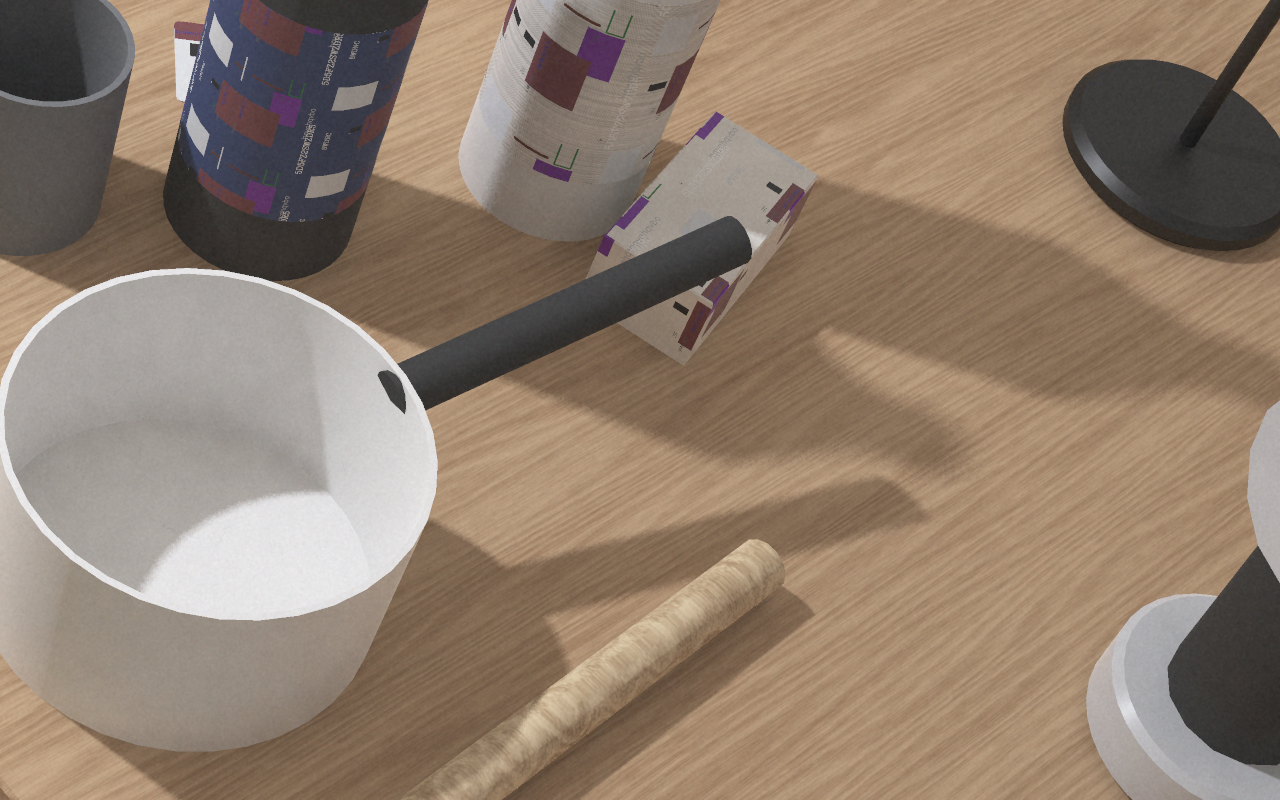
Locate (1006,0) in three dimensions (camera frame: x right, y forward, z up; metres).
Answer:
(0.204, 1.538, 0.222)

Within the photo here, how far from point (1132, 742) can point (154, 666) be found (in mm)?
425

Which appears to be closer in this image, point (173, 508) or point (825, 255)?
point (173, 508)

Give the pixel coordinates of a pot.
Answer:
[240,486]

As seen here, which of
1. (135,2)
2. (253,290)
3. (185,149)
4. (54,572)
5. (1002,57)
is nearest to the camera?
(54,572)

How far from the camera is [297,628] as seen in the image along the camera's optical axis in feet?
3.365

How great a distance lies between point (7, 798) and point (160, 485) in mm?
160

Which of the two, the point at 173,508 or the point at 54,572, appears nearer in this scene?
the point at 54,572

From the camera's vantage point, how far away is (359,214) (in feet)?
4.224

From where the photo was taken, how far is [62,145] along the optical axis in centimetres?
116.4

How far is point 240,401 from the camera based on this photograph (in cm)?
116.5

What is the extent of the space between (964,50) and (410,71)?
322mm

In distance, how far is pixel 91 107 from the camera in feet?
3.788

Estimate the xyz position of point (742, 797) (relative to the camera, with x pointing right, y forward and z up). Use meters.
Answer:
(0.042, 1.144, -0.164)

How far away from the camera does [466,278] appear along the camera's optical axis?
128.2cm

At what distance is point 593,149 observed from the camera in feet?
4.163

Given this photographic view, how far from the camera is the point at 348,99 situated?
116.4 centimetres

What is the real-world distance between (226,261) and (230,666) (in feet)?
0.857
